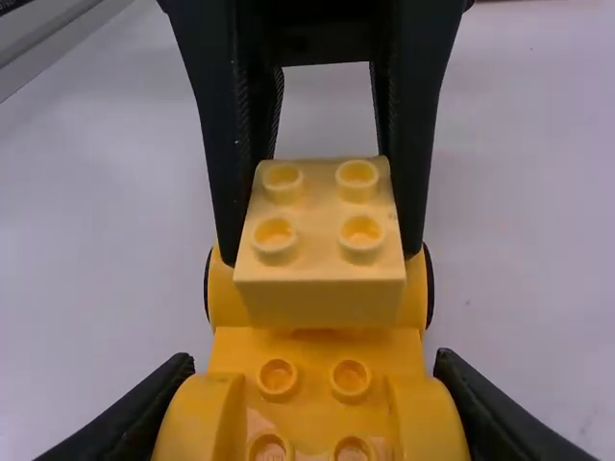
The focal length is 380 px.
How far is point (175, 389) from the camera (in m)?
0.08
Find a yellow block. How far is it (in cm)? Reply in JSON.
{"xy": [319, 264], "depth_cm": 7.3}
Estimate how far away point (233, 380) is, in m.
0.08
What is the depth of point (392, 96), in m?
0.08
